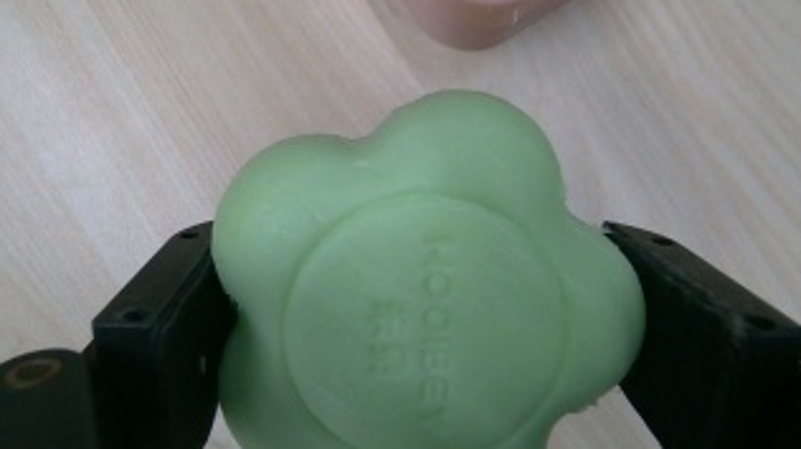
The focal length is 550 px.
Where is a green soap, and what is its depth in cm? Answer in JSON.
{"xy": [442, 320], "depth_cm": 6.8}
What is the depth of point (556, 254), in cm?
7.3
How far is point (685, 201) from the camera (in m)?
0.177
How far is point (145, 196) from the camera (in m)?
0.177
